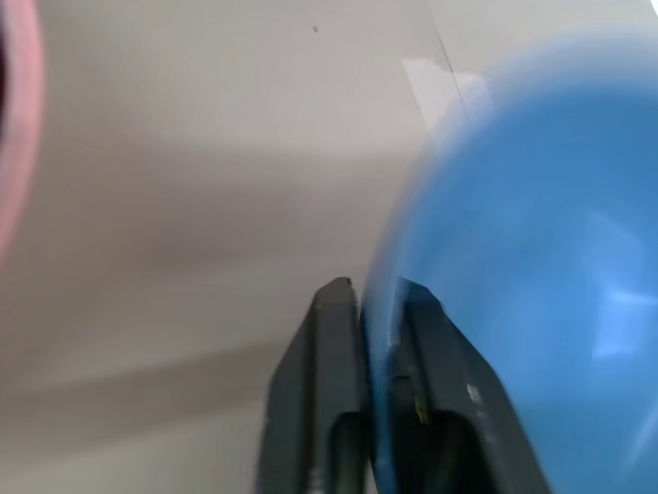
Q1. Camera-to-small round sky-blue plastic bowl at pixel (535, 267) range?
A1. I'd say 12.6 cm.

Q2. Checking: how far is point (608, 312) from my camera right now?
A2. Roughly 13.3 cm.

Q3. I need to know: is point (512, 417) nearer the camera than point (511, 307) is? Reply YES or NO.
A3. YES

